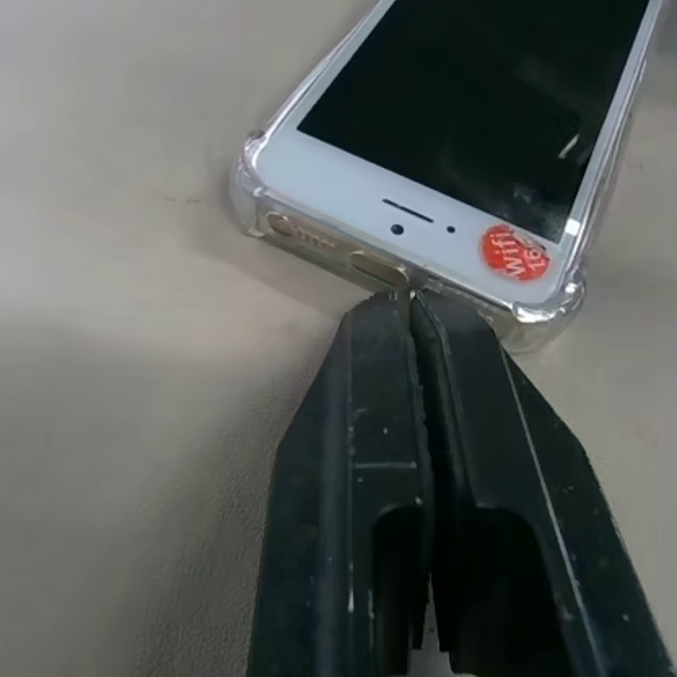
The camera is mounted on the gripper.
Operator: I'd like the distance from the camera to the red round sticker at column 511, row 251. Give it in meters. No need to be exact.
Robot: 0.11 meters
